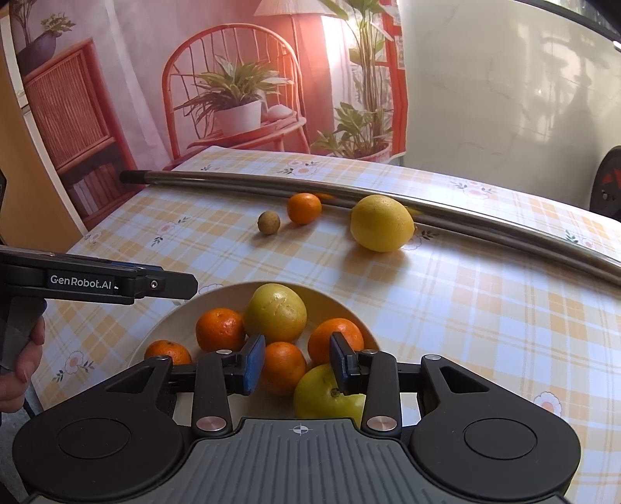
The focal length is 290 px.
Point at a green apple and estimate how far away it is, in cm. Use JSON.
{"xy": [318, 397], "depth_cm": 14.0}
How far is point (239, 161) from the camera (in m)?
0.521
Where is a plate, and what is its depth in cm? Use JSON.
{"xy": [177, 324], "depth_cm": 22.6}
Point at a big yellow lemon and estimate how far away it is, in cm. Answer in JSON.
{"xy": [382, 225], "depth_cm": 25.1}
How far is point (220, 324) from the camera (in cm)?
20.3
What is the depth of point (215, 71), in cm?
60.2
